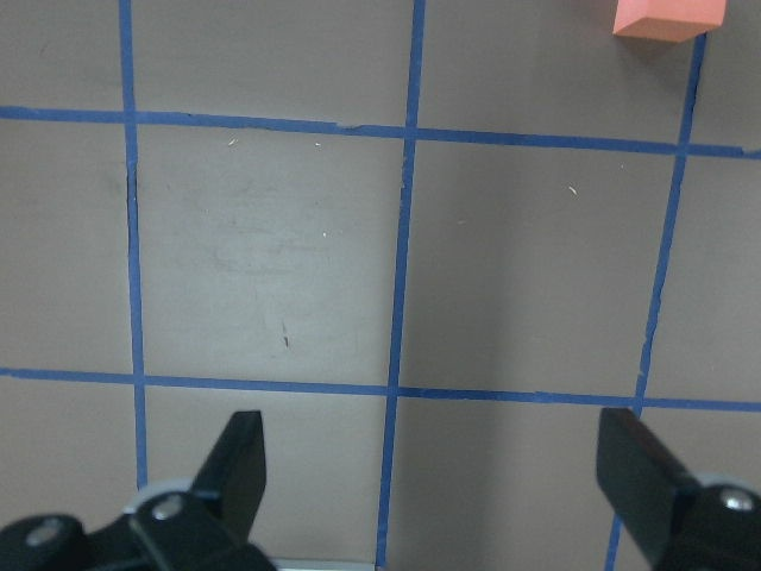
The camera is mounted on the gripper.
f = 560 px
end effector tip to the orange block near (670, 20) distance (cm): 39.2
